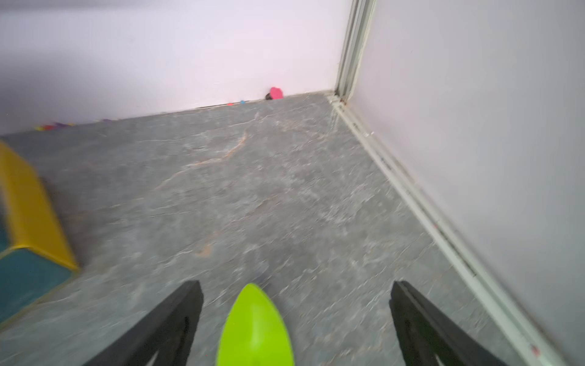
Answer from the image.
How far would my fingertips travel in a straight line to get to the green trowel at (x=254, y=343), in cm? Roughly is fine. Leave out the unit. 15
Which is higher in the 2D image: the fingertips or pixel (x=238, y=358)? the fingertips
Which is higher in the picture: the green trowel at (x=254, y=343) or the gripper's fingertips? the gripper's fingertips
